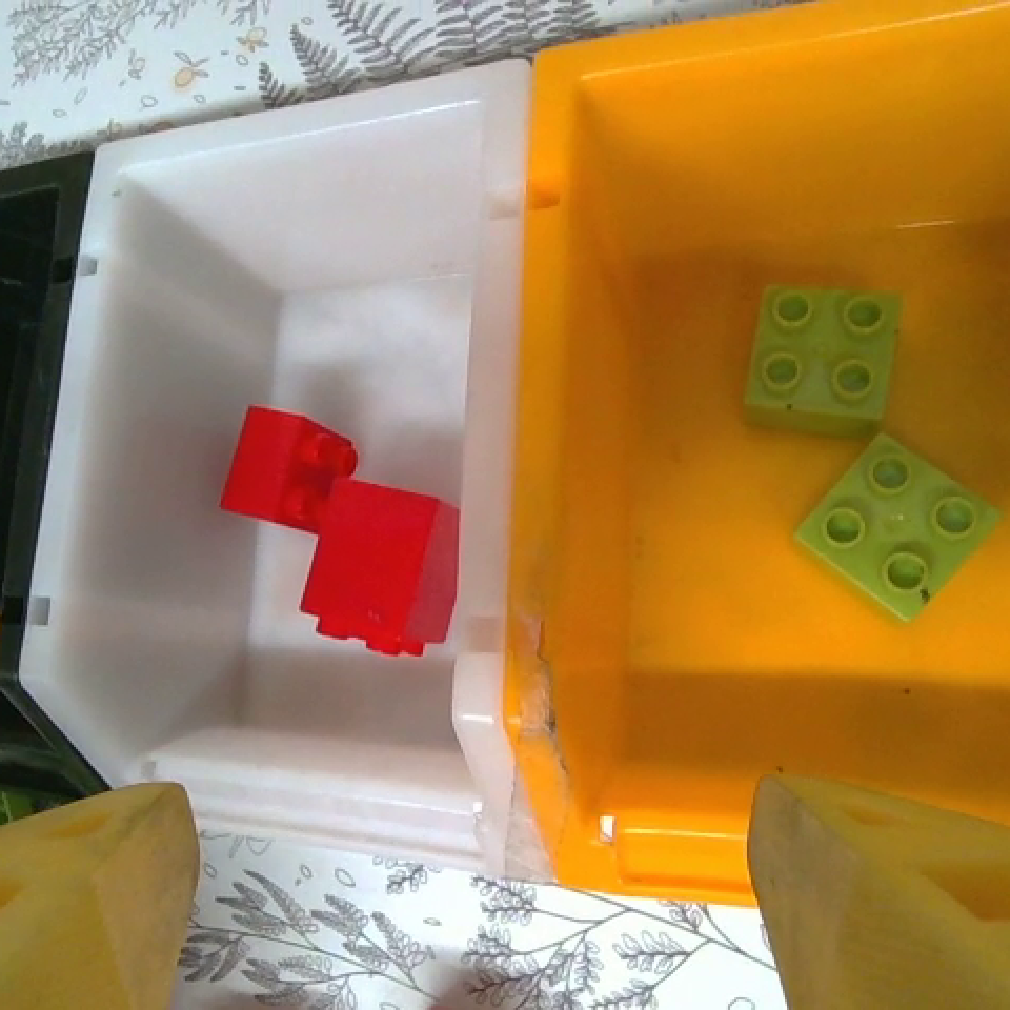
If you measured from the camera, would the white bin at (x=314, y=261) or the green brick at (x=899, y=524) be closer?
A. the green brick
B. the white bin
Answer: A
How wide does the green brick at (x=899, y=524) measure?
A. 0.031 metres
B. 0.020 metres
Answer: A
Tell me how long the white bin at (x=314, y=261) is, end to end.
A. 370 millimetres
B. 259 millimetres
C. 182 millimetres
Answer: C
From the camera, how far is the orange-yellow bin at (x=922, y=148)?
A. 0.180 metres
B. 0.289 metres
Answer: A
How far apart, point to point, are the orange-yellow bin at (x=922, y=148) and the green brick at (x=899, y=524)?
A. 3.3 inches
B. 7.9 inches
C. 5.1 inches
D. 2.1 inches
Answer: A
